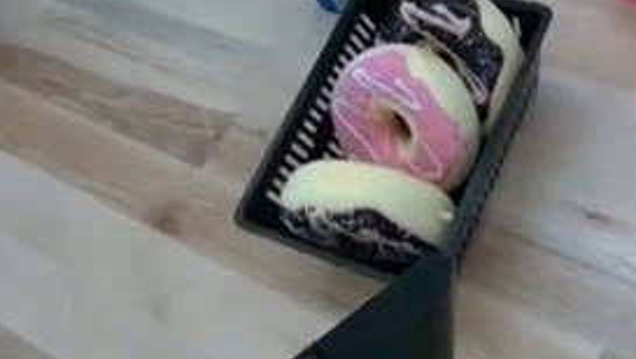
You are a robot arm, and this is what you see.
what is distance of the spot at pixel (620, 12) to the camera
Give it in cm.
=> Approximately 40.4cm
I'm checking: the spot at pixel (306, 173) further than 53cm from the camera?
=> No
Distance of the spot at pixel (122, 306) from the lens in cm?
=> Approximately 46.8cm
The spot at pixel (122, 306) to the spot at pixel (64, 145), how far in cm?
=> Approximately 13.4cm
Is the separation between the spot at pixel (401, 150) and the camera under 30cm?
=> No
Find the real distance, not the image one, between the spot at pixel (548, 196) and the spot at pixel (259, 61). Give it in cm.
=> Approximately 21.5cm
